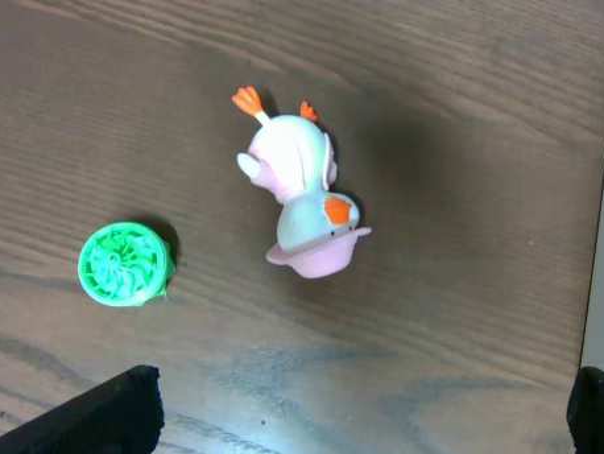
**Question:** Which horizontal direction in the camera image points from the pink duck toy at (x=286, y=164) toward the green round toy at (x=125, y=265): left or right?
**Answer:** left

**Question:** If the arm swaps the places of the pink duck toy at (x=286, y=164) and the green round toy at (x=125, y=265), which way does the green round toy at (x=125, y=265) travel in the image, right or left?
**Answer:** right

